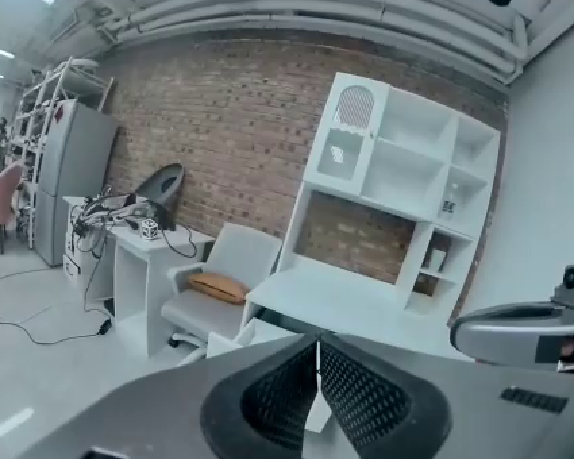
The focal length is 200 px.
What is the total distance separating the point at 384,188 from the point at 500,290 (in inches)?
38.31

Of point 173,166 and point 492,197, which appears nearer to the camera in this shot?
point 492,197

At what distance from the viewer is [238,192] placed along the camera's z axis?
1450mm

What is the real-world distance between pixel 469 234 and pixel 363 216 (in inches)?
24.94

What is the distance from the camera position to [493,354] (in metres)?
0.076

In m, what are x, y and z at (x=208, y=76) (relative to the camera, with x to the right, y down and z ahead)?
(-0.703, -1.298, 1.504)

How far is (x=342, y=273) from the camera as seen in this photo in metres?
1.210

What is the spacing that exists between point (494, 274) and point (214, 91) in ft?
8.054

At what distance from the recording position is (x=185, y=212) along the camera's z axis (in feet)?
5.140

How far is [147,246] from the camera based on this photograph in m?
0.954

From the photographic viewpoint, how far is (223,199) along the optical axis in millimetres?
1480

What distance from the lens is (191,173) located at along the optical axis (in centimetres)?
154.7

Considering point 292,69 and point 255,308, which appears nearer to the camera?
point 255,308

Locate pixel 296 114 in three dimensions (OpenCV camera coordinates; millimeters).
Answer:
(48, -810, 1335)

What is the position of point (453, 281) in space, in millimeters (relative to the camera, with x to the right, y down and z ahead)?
(868, 275, 845)

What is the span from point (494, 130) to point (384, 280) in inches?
46.06

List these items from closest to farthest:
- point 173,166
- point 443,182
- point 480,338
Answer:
point 480,338
point 443,182
point 173,166

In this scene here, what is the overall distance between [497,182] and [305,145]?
1.430 metres

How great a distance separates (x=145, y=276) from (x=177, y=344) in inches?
22.20

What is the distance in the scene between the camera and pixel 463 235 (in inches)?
32.48

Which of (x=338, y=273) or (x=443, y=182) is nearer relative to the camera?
(x=443, y=182)

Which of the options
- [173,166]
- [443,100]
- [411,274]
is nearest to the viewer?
[411,274]

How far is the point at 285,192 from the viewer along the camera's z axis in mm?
1368
